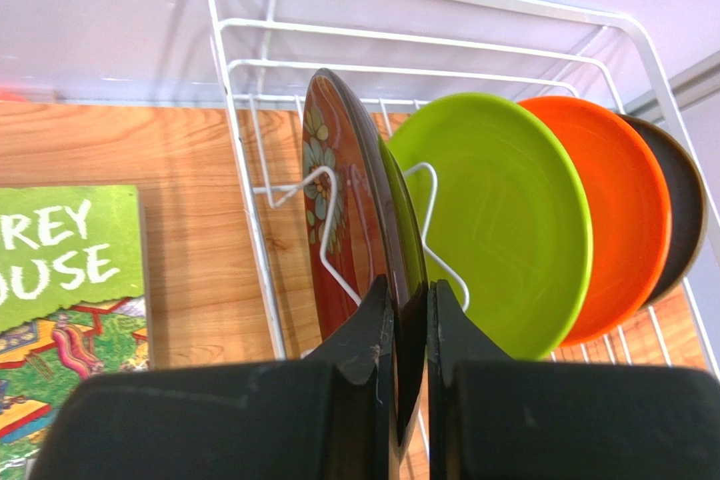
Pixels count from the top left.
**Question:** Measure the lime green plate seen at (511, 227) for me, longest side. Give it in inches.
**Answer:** Probably 5.0 inches.

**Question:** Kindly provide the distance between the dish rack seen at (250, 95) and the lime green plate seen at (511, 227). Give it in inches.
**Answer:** Estimated: 7.1 inches.

